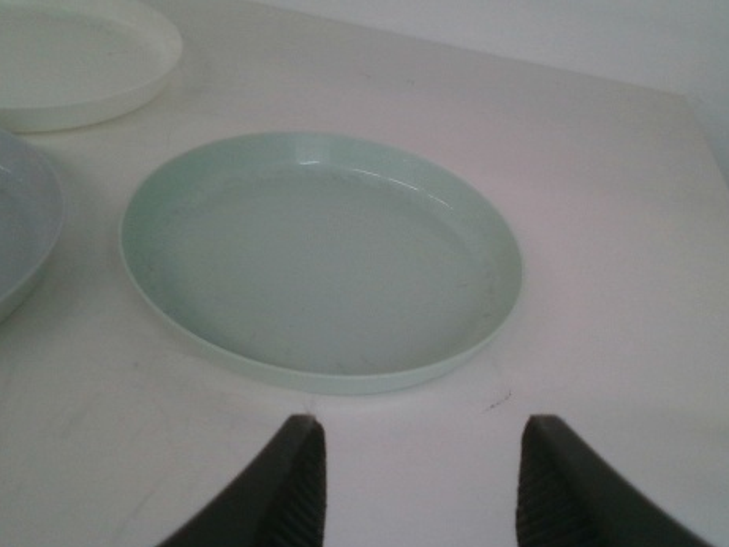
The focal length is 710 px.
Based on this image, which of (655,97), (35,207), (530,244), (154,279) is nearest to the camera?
(154,279)

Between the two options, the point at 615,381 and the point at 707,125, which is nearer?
the point at 615,381

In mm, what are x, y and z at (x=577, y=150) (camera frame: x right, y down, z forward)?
(148, -85, 491)

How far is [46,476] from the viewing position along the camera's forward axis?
0.245 meters

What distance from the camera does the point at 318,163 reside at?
0.409m

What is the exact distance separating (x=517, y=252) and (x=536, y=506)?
0.263 metres

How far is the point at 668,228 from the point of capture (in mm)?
432

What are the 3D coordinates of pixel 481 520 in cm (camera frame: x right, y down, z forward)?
(4.2, 8.9, 25.6)

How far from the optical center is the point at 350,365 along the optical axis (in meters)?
0.302

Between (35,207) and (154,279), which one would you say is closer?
(154,279)

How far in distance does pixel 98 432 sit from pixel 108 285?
0.078 m

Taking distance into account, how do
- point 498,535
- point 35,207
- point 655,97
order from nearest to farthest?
point 498,535 → point 35,207 → point 655,97

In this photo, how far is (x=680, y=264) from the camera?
1.324 ft

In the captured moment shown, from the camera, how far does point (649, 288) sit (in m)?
0.380

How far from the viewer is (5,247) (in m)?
0.324

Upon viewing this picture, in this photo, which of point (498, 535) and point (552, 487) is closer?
point (552, 487)

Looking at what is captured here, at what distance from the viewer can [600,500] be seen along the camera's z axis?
0.085m

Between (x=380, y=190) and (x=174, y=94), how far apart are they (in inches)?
5.99

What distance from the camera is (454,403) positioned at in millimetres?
296

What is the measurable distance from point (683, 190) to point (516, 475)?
284 millimetres

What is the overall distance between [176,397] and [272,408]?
37 millimetres

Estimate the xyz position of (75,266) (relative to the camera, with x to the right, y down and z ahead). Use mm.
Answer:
(-128, -3, 323)

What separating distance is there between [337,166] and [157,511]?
0.227 metres
